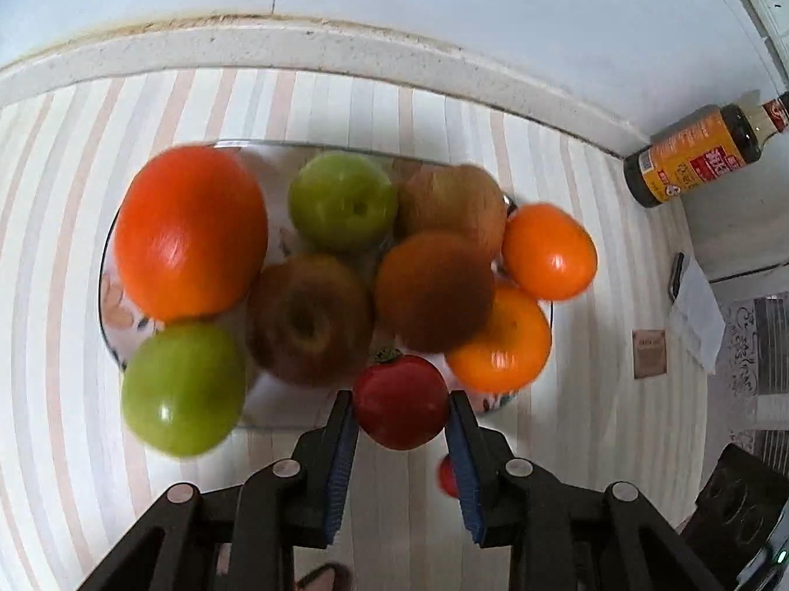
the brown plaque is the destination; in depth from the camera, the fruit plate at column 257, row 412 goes farther
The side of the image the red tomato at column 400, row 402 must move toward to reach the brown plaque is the right.
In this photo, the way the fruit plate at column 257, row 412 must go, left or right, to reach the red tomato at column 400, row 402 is right.
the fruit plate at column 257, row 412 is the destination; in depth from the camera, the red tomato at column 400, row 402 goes farther
